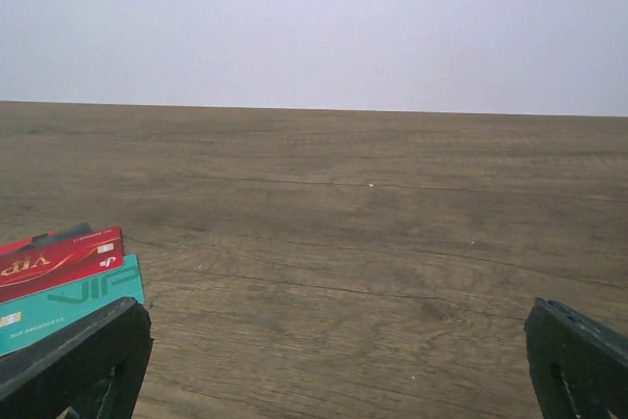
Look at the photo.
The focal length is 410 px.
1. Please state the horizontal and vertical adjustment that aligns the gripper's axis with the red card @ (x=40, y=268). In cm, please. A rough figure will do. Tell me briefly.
It's 21 centimeters left and 11 centimeters down.
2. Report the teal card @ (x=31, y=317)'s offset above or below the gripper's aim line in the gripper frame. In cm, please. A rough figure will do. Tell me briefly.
Move 11 centimeters down.
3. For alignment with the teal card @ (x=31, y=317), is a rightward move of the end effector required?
no
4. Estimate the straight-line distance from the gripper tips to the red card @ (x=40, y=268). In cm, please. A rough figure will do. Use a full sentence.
The distance separating the red card @ (x=40, y=268) from the fingertips is 29 centimeters.
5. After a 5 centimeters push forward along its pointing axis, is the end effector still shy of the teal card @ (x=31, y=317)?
yes
